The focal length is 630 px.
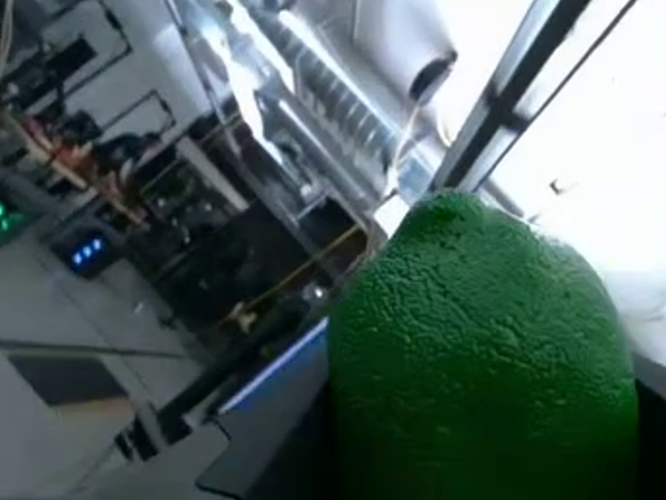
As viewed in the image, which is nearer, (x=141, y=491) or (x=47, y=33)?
(x=141, y=491)

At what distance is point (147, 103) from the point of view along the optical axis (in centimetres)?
550.4

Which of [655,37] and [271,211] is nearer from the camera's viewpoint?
[655,37]

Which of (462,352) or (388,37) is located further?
(388,37)

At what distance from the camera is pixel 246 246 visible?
569.3cm

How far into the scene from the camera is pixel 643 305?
3.720 m

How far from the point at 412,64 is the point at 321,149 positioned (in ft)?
5.041

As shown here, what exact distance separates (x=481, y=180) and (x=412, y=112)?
1.697 m

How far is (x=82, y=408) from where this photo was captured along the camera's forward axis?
400.0 centimetres

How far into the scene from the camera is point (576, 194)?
354.4cm

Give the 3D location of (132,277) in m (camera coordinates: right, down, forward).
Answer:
(-1.782, 0.249, 5.886)

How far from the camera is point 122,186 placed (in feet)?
18.099

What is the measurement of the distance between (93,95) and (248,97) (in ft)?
3.985

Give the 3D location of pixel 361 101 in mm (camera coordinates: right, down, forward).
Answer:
(218, -1044, 4441)

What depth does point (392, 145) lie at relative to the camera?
4447 mm

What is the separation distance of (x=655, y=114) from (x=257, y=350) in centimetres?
216.6

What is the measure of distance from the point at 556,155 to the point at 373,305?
3.639 m

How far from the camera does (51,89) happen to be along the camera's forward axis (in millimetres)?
4645

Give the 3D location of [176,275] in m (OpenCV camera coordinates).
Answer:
(-1.343, 0.224, 5.675)

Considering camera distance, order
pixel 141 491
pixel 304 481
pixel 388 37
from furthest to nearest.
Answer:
pixel 388 37, pixel 304 481, pixel 141 491

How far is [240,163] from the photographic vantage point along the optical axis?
5.660m

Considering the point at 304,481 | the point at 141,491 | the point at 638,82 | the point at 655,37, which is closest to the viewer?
the point at 141,491

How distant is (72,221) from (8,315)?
5.327 feet
